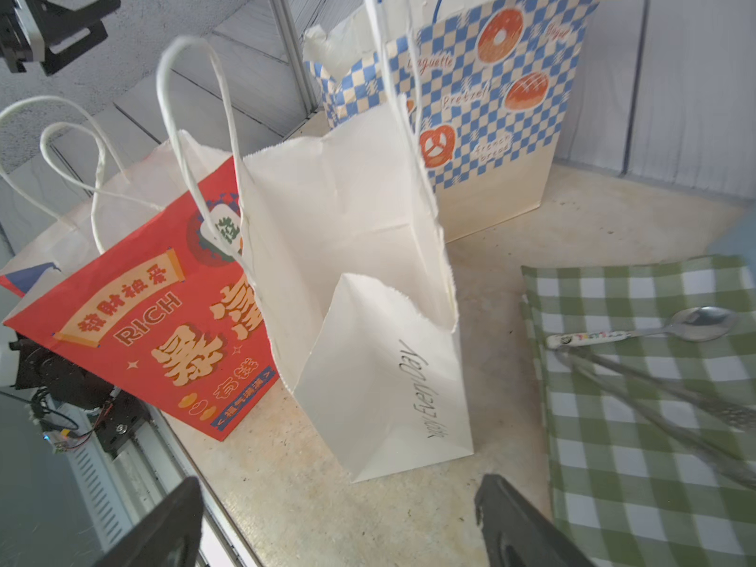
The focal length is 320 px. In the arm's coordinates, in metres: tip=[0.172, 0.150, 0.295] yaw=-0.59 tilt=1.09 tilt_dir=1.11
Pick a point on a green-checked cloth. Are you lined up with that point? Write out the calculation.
Green-checked cloth: pixel (655, 397)
Where the gripper would land, going straight down: (413, 523)
Error right in the image ≈ 0.250 m
Error up in the image ≈ 0.098 m
Image right, in the arm's axes = (cos(yaw), sin(yaw)) = (cos(-0.59), sin(-0.59)) = (0.831, -0.556)
Image up, in the arm's axes = (-sin(yaw), cos(yaw)) = (0.556, 0.831)
Move = error right × image right + error up × image up = 0.250 × (0.831, -0.556) + 0.098 × (0.556, 0.831) = (0.262, -0.058) m
New position = tip + move = (0.172, 0.150) + (0.262, -0.058) = (0.434, 0.092) m
Length of the move = √(0.262² + (-0.058)²) = 0.268 m
Lined up (within 0.02 m)? 0.268 ≥ 0.02, so no
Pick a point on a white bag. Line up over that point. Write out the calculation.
White bag: pixel (363, 295)
Where the gripper would land, going straight down: (413, 523)
Error right in the image ≈ 0.001 m
Error up in the image ≈ 0.091 m
Image right, in the arm's axes = (cos(yaw), sin(yaw)) = (cos(-0.59), sin(-0.59)) = (0.831, -0.556)
Image up, in the arm's axes = (-sin(yaw), cos(yaw)) = (0.556, 0.831)
Move = error right × image right + error up × image up = 0.001 × (0.831, -0.556) + 0.091 × (0.556, 0.831) = (0.051, 0.075) m
New position = tip + move = (0.172, 0.150) + (0.051, 0.075) = (0.223, 0.225) m
Length of the move = √(0.051² + 0.075²) = 0.091 m
Lined up before moving (within 0.02 m)? 0.091 ≥ 0.02, so no
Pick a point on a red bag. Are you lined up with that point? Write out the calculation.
Red bag: pixel (171, 324)
Where the gripper would land, going straight down: (413, 523)
Error right in the image ≈ -0.193 m
Error up in the image ≈ 0.138 m
Image right, in the arm's axes = (cos(yaw), sin(yaw)) = (cos(-0.59), sin(-0.59)) = (0.831, -0.556)
Image up, in the arm's axes = (-sin(yaw), cos(yaw)) = (0.556, 0.831)
Move = error right × image right + error up × image up = -0.193 × (0.831, -0.556) + 0.138 × (0.556, 0.831) = (-0.084, 0.222) m
New position = tip + move = (0.172, 0.150) + (-0.084, 0.222) = (0.088, 0.372) m
Length of the move = √((-0.084)² + 0.222²) = 0.237 m
Lined up (within 0.02 m)? 0.237 ≥ 0.02, so no
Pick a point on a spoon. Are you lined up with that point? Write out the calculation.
Spoon: pixel (692, 326)
Where the gripper would land, going straight down: (413, 523)
Error right in the image ≈ 0.304 m
Error up in the image ≈ 0.158 m
Image right, in the arm's axes = (cos(yaw), sin(yaw)) = (cos(-0.59), sin(-0.59)) = (0.831, -0.556)
Image up, in the arm's axes = (-sin(yaw), cos(yaw)) = (0.556, 0.831)
Move = error right × image right + error up × image up = 0.304 × (0.831, -0.556) + 0.158 × (0.556, 0.831) = (0.340, -0.038) m
New position = tip + move = (0.172, 0.150) + (0.340, -0.038) = (0.512, 0.112) m
Length of the move = √(0.340² + (-0.038)²) = 0.342 m
Lined up (within 0.02 m)? 0.342 ≥ 0.02, so no
